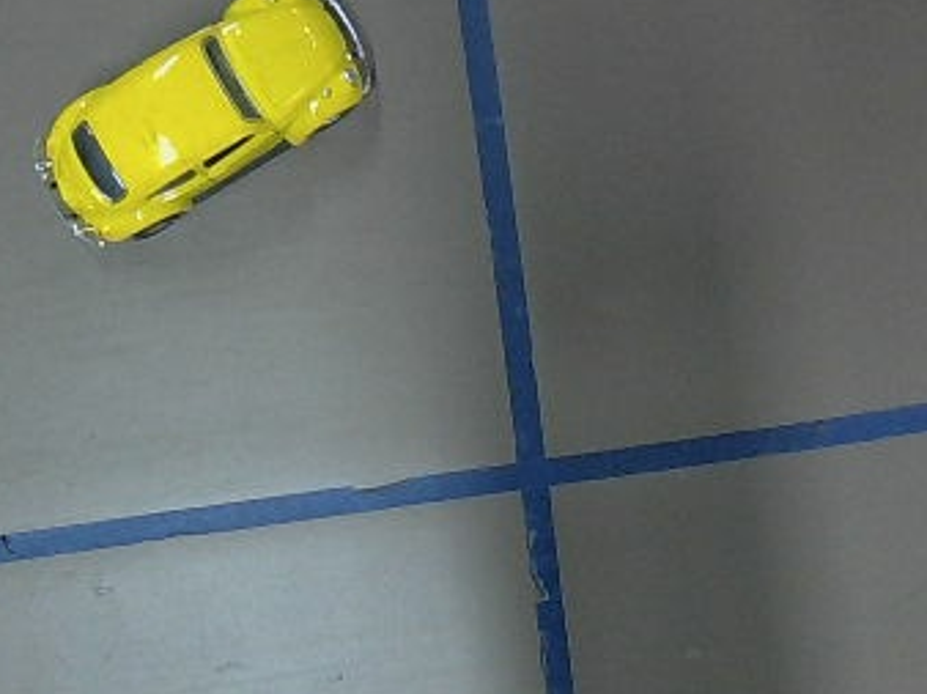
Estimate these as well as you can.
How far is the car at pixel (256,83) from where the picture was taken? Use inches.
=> 15.7
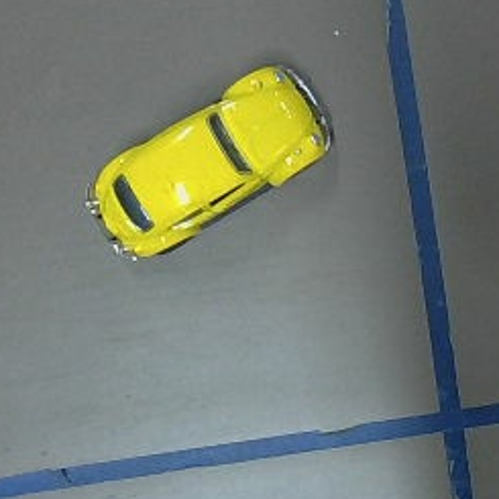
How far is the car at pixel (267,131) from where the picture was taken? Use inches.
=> 16.1
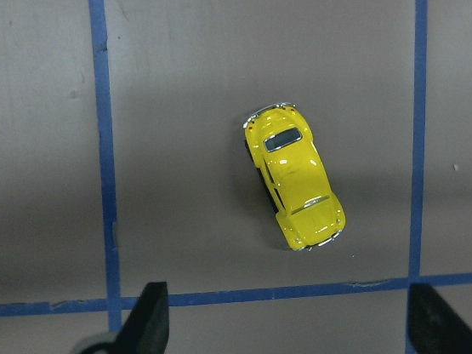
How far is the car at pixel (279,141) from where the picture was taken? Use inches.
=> 10.5
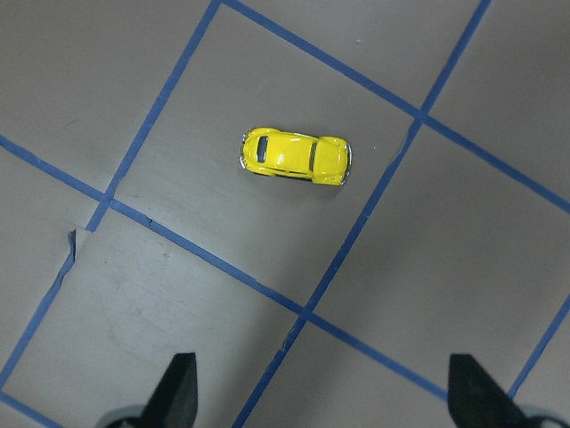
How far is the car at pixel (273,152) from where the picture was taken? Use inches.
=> 15.6
